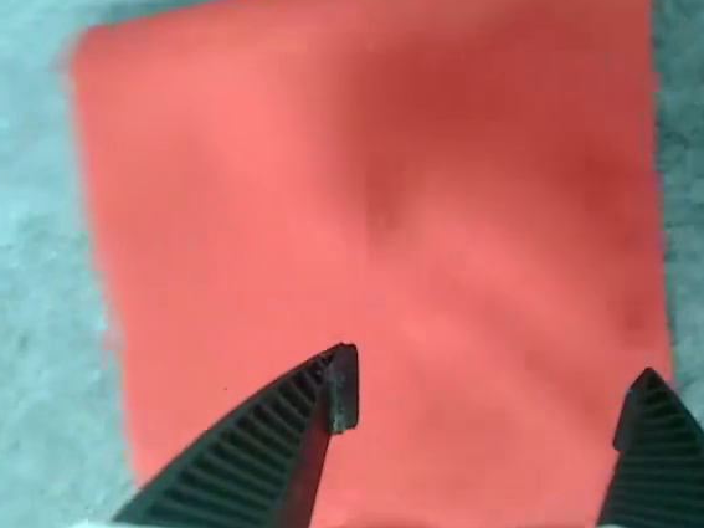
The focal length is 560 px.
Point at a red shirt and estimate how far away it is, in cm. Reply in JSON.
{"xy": [386, 196], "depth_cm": 15.6}
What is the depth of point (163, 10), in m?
0.165
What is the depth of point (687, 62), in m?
0.144
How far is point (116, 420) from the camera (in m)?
0.202
